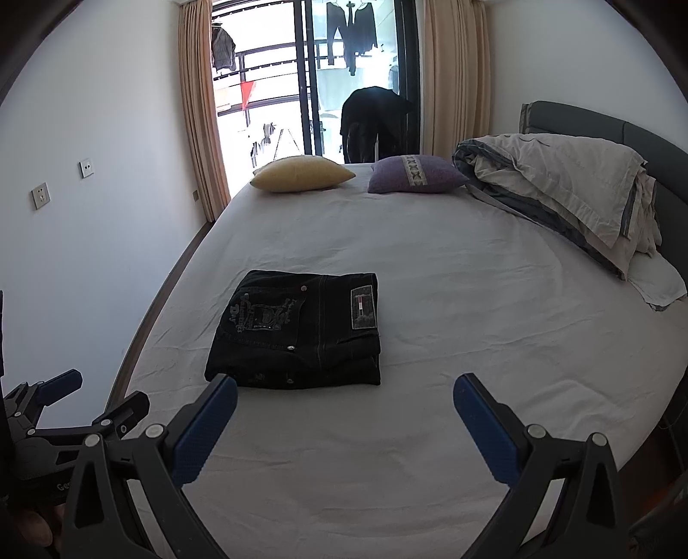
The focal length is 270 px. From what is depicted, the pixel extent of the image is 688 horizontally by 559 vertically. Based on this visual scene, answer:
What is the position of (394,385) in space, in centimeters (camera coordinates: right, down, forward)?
(7.6, 12.7, 36.4)

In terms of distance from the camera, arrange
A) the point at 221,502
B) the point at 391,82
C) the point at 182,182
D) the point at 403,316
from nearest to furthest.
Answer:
1. the point at 221,502
2. the point at 403,316
3. the point at 182,182
4. the point at 391,82

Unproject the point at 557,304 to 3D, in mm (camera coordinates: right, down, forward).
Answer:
(517, 16, 481)

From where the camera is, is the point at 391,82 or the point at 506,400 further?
the point at 391,82

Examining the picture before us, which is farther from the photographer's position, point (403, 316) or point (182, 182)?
point (182, 182)

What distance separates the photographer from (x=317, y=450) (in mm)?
290

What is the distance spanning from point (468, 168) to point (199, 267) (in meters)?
1.180

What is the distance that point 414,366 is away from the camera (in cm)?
38.7

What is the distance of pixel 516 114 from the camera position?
201.3cm

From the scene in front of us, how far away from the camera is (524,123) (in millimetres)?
1832

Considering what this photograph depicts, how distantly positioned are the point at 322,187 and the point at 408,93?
283.0cm

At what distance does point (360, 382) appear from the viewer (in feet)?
1.198

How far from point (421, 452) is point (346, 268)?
0.421 metres

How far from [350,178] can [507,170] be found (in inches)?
27.50

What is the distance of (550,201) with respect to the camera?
73.1 cm

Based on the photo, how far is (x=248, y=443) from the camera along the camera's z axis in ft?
0.971

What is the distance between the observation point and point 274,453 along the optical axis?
0.942 ft
